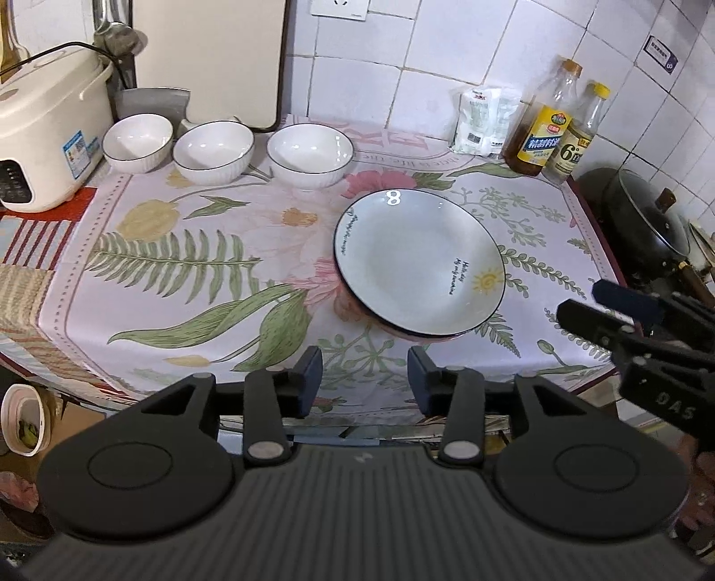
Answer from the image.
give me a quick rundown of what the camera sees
A kitchen table with a flowery cloth holds three white bowls, a large white plate, two bottles and a white packet. A white appliance stands at the left and a dark lidded pot at the right, with tiled wall behind. Black gripper parts fill the bottom of the view.
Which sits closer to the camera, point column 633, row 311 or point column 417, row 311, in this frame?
Looks like point column 633, row 311.
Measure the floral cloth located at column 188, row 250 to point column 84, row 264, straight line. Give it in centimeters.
roughly 15.7 cm
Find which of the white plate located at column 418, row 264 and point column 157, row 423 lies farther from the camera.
It would be the white plate located at column 418, row 264.
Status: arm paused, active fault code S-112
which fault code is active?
S-112
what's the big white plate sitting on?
A floral tablecloth
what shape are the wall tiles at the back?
Rectangular
